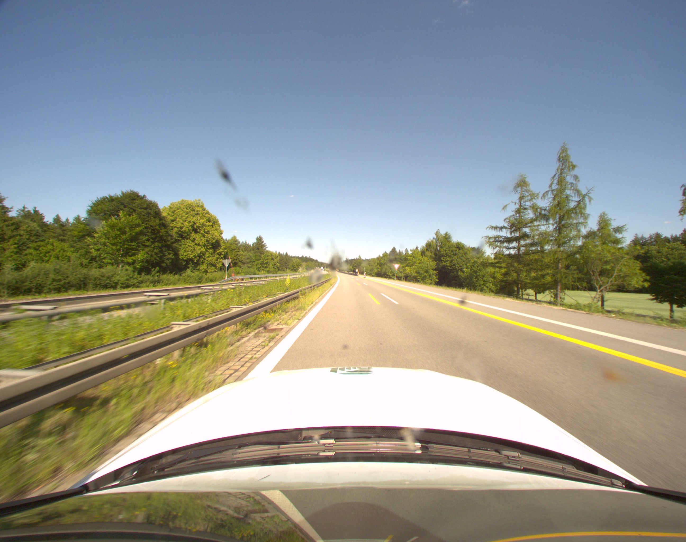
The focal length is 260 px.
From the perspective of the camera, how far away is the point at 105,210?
159 ft

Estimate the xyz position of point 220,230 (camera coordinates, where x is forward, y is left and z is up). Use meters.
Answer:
(74.41, 36.94, 11.28)

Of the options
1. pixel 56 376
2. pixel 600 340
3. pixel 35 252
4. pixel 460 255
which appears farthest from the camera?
pixel 460 255

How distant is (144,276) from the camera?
22.2 metres

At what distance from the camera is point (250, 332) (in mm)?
6161

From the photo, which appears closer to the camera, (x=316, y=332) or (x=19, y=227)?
(x=316, y=332)

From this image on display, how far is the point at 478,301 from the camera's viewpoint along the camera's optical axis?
41.2 feet

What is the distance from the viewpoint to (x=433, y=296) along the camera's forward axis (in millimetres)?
14843

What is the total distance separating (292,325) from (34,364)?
5235 mm

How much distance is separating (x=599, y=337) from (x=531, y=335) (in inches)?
52.6

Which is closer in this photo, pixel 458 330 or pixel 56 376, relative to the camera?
pixel 56 376

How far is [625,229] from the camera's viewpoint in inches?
1179

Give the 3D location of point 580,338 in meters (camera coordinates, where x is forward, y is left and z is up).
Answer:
(5.47, -4.96, -1.46)

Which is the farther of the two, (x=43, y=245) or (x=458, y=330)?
(x=43, y=245)

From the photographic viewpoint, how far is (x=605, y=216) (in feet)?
102

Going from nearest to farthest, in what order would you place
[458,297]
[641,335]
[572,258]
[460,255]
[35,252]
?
[641,335], [458,297], [572,258], [35,252], [460,255]

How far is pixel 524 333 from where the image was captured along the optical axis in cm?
594

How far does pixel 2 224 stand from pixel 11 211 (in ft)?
10.1

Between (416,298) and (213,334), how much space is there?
1090cm

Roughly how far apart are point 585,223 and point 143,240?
35.0 meters

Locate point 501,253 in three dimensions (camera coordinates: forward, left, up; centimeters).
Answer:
(1915, -1149, 117)

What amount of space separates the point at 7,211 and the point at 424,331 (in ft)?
225

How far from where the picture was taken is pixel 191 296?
263 inches
